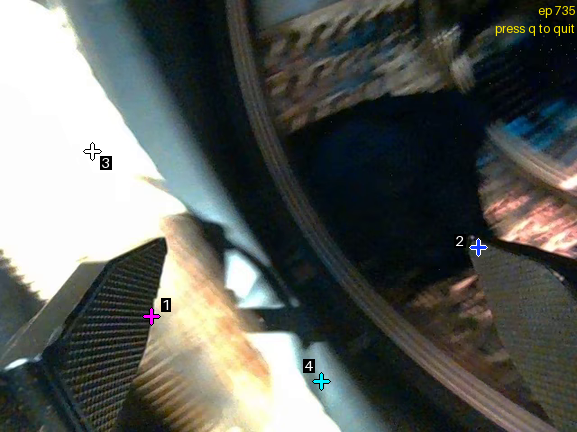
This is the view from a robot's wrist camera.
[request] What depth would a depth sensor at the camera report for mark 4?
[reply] 18 cm, roughly.
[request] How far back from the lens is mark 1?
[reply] 10 cm or so.
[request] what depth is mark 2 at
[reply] It's about 10 cm away.
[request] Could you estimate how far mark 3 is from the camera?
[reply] Around 16 cm.
